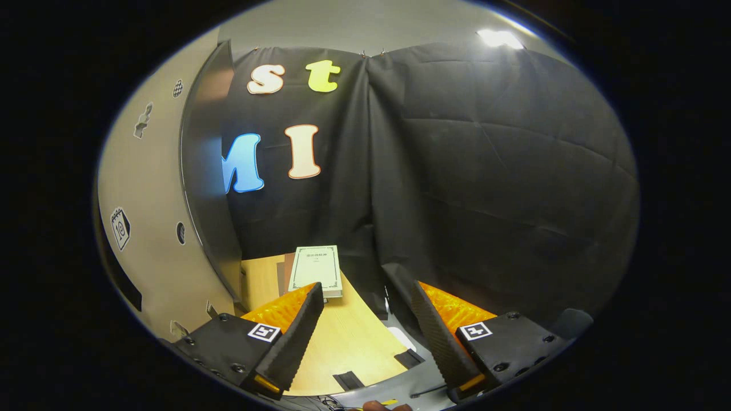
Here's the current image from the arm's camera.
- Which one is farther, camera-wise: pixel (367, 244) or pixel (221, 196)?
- Pixel (367, 244).
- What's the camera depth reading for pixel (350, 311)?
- Approximately 52.0 cm.
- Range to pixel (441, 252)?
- Approximately 75.9 cm.
